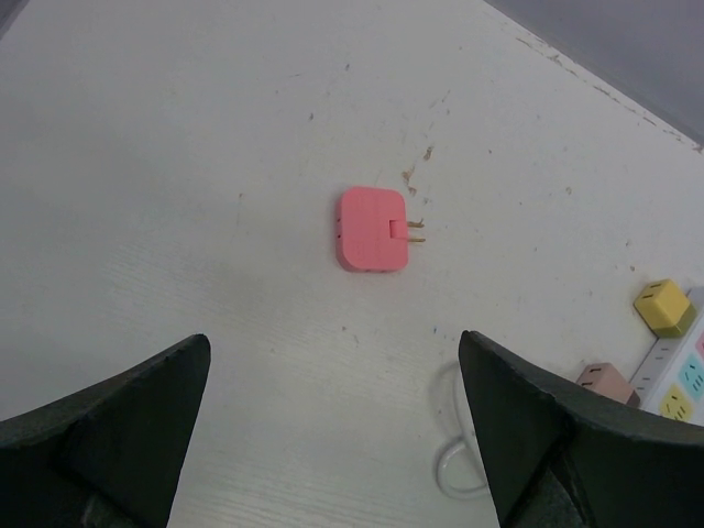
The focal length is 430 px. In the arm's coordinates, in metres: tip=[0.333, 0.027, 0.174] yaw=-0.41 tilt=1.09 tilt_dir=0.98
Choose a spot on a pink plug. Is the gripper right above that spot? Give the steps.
Pink plug: pixel (372, 226)
Spot straight below the gripper: (266, 350)
Error right in the image: about 0.074 m
Error up in the image: about 0.093 m
Image right, in the arm's axes = (cos(yaw), sin(yaw)) = (cos(-0.41), sin(-0.41)) = (0.917, -0.399)
Image up, in the arm's axes = (-sin(yaw), cos(yaw)) = (0.399, 0.917)
Move = error right * image right + error up * image up = 0.074 * (0.917, -0.399) + 0.093 * (0.399, 0.917) = (0.105, 0.056) m
New position = tip + move = (0.333, 0.027) + (0.105, 0.056) = (0.438, 0.083) m
Distance to move = sqrt(0.105^2 + 0.056^2) = 0.119 m
Lined up (within 0.02 m)? 0.119 >= 0.02, so no
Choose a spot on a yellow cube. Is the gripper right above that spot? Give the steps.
Yellow cube: pixel (663, 307)
Spot straight below the gripper: (266, 350)
Error right in the image: about 0.379 m
Error up in the image: about 0.043 m
Image right, in the arm's axes = (cos(yaw), sin(yaw)) = (cos(-0.41), sin(-0.41)) = (0.917, -0.399)
Image up, in the arm's axes = (-sin(yaw), cos(yaw)) = (0.399, 0.917)
Move = error right * image right + error up * image up = 0.379 * (0.917, -0.399) + 0.043 * (0.399, 0.917) = (0.365, -0.112) m
New position = tip + move = (0.333, 0.027) + (0.365, -0.112) = (0.698, -0.085) m
Distance to move = sqrt(0.365^2 + (-0.112)^2) = 0.382 m
Lined up (within 0.02 m)? 0.382 >= 0.02, so no
